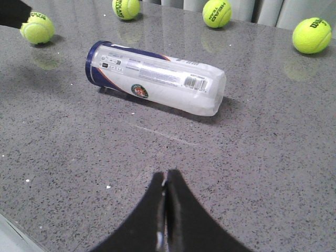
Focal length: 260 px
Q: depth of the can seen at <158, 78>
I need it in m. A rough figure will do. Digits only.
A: 0.37
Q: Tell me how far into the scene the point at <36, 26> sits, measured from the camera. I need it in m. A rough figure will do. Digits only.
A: 0.55
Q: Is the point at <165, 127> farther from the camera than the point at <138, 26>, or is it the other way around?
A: point at <138, 26>
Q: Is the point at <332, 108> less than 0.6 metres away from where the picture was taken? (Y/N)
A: Y
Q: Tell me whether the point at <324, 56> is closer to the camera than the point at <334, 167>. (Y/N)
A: N
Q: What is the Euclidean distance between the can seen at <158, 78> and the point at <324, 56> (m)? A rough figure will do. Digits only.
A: 0.36
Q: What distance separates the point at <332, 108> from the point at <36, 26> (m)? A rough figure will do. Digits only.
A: 0.58
